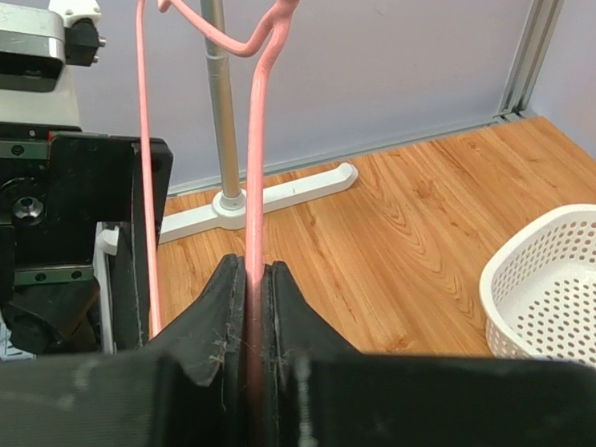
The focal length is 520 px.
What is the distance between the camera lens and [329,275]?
65.7 cm

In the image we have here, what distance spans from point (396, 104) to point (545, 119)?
25.0 cm

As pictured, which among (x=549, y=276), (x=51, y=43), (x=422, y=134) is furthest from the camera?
(x=422, y=134)

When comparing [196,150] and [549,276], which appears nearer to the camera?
[549,276]

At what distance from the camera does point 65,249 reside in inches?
11.18

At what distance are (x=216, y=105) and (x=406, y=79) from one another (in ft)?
1.251

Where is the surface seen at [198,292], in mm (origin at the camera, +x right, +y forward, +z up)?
(-125, 639, -86)

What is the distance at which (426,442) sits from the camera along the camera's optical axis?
3.2 centimetres

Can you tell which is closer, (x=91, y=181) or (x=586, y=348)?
(x=91, y=181)

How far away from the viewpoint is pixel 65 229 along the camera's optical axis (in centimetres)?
27.7

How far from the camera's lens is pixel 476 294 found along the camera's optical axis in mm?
636

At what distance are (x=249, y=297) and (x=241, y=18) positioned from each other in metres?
0.642

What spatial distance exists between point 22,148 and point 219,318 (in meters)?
0.197

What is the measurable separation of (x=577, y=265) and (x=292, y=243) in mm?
348

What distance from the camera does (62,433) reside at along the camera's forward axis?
0.031 meters

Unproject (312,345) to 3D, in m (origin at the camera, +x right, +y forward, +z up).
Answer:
(0.002, 0.086, -0.020)

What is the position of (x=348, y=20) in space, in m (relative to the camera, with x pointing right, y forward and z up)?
(0.070, 0.734, 0.288)

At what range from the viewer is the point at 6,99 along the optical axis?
0.240 m

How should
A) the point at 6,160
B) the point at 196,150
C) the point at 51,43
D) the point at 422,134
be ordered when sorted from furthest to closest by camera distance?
the point at 422,134 > the point at 196,150 > the point at 6,160 > the point at 51,43

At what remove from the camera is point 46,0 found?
0.588 metres

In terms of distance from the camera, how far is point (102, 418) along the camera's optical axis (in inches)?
1.24

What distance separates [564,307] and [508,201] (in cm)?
18.4

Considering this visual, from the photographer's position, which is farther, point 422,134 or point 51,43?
point 422,134
